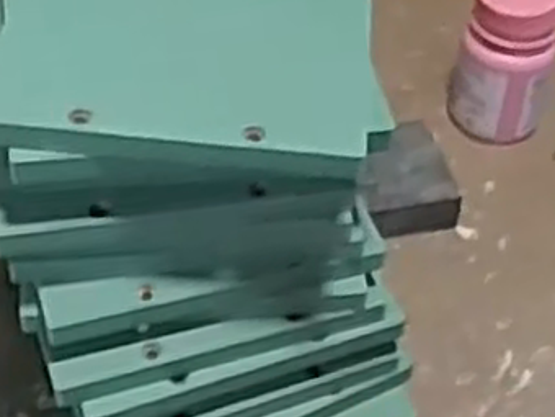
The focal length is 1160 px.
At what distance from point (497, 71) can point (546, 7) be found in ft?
0.164

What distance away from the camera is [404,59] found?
835 mm

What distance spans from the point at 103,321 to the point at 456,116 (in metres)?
0.334

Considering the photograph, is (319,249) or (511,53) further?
(511,53)

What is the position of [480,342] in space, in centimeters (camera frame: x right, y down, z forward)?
(10.9, 7.1, 62.3)

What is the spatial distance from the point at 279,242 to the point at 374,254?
4.4 cm

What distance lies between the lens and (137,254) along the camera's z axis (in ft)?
1.597

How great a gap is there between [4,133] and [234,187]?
99 mm

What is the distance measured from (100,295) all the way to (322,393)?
0.121 meters

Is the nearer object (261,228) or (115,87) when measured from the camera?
(115,87)

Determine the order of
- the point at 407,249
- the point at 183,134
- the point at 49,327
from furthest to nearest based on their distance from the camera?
the point at 407,249
the point at 49,327
the point at 183,134

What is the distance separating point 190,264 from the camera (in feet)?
1.618

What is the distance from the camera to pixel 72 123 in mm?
431

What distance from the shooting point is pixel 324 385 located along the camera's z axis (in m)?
0.547

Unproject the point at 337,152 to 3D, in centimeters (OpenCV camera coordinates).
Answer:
(2.2, -2.1, 43.2)

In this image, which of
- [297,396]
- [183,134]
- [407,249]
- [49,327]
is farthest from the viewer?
[407,249]

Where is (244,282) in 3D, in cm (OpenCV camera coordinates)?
(-1.4, 3.1, 50.4)

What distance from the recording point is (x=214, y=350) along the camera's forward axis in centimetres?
51.0

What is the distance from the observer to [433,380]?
60.5 cm

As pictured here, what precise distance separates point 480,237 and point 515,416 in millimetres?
123

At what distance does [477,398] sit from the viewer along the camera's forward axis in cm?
60.0

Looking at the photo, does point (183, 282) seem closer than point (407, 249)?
Yes

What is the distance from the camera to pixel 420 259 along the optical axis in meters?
0.665
